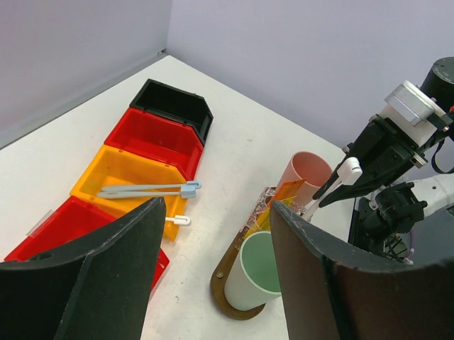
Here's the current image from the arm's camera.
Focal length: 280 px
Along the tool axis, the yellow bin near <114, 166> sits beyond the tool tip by 10 inches.
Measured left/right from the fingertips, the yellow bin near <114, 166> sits 8 inches left.
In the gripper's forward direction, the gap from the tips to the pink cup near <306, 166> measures 11 inches.
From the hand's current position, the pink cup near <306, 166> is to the right.
